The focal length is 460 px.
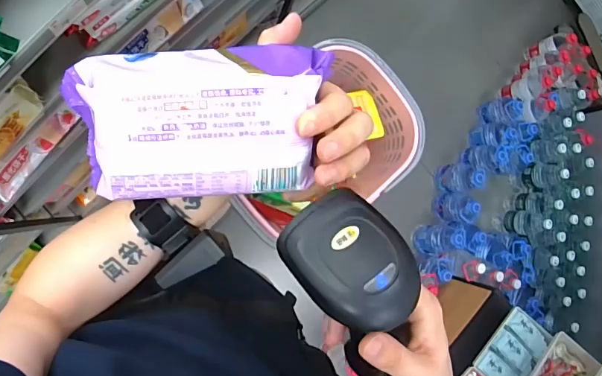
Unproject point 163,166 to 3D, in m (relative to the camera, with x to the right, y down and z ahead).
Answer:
(-0.091, -0.015, 0.296)

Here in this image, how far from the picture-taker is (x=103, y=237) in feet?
1.227

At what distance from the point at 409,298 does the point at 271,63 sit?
17.5cm

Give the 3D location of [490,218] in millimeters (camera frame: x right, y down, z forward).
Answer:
(794, 118, 1786)

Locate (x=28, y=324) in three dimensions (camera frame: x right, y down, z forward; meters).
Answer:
(-0.220, 0.114, 0.317)

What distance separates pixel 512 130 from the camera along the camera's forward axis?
4.987 feet

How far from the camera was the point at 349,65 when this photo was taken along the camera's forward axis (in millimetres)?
979

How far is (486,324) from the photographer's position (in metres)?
1.273

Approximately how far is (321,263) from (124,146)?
14.9cm

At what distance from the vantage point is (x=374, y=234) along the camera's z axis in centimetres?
28.5

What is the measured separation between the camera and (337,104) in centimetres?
31.5

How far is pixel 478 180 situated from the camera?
153.0cm

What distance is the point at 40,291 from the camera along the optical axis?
35.1 centimetres

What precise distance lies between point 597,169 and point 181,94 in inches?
68.87

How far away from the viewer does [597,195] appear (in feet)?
4.964
